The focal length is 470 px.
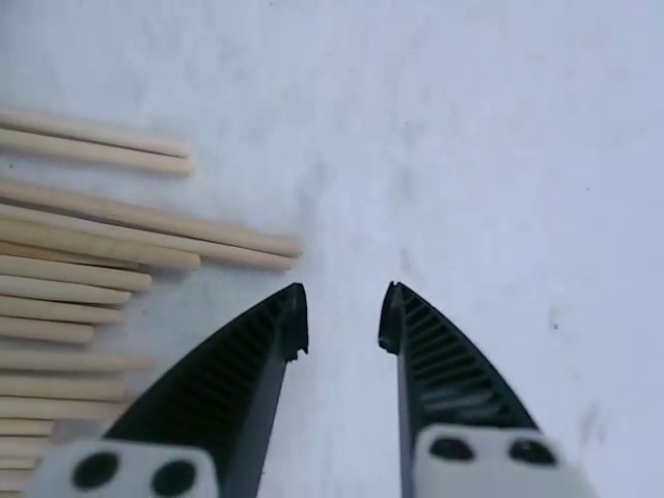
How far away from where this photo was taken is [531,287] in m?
0.19

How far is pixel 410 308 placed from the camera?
12.3cm

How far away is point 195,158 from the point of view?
6.08 inches

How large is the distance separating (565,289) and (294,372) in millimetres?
114

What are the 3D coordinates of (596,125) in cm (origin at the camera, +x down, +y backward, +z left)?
(-4.9, -18.6, -10.1)

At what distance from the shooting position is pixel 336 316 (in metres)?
0.17

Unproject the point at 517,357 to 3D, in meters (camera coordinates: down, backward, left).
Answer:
(0.043, -0.188, -0.070)

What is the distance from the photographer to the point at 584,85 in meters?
0.19

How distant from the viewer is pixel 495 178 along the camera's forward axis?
18.2 centimetres

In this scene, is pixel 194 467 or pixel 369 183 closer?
pixel 194 467

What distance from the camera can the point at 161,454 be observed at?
76mm

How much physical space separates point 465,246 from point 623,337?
7.8 centimetres

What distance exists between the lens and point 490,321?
0.19 metres

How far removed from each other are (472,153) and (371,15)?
0.06 metres

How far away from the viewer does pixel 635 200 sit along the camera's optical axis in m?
0.19

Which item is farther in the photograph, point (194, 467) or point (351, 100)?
point (351, 100)

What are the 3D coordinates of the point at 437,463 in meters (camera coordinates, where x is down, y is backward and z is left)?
(0.034, -0.075, -0.015)

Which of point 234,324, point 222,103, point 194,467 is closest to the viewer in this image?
point 194,467

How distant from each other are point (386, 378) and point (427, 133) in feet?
0.30

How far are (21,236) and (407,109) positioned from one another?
0.13 m

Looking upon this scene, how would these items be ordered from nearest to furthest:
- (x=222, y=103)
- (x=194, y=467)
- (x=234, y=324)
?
(x=194, y=467) → (x=234, y=324) → (x=222, y=103)

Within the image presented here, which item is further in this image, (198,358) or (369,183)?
(369,183)

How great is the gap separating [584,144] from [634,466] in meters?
0.14
